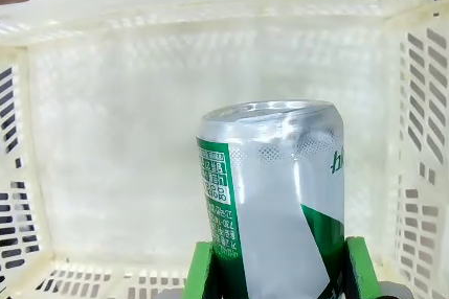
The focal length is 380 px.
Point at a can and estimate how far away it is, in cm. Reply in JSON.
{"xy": [272, 154], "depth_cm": 11.3}
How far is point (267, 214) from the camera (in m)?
0.117
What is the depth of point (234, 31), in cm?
31.4
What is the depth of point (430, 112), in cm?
23.6
